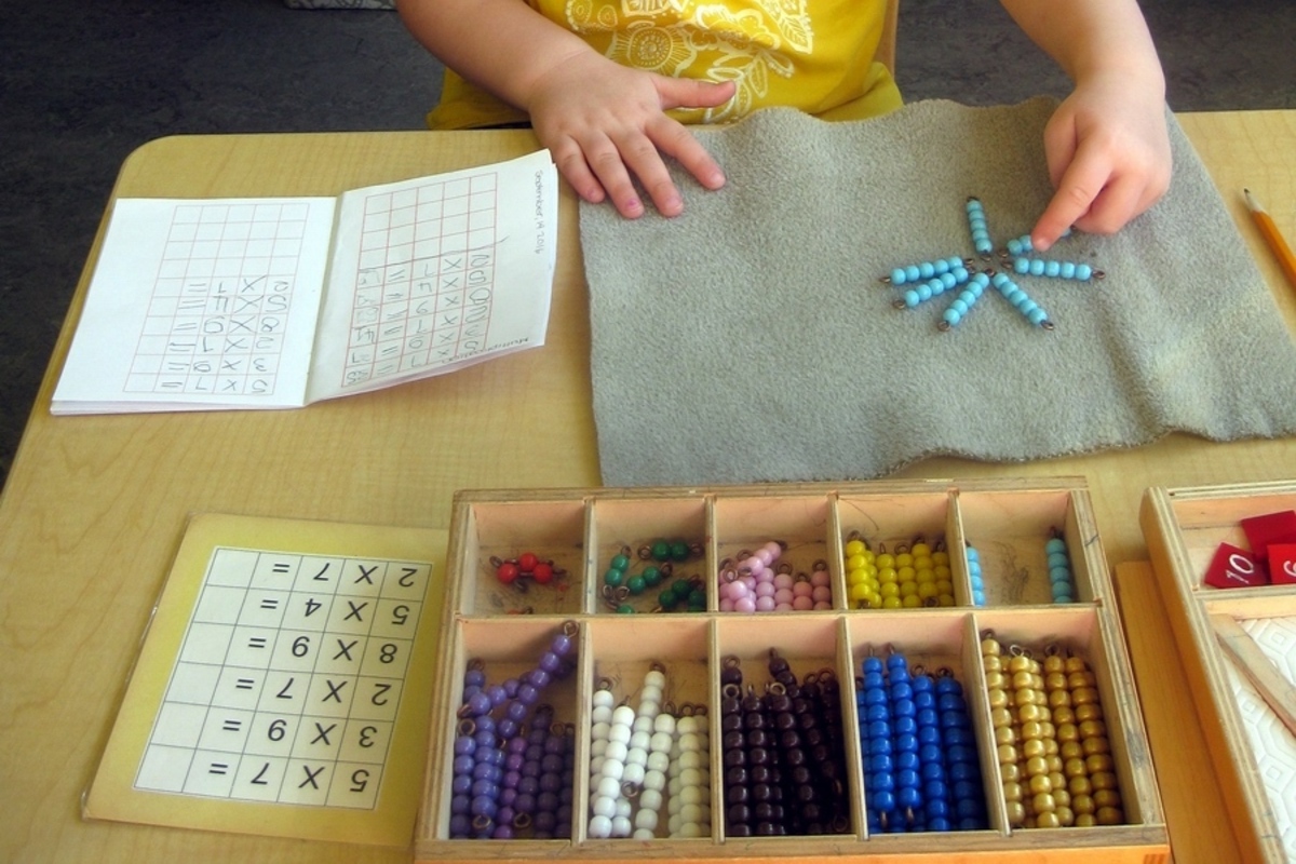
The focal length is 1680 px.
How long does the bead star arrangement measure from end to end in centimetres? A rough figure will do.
about 11cm
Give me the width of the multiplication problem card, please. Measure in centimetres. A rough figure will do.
about 15cm
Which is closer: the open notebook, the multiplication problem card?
the multiplication problem card
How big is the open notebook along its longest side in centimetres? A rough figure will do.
about 25cm
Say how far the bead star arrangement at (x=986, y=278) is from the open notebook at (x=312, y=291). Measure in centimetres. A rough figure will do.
about 34cm
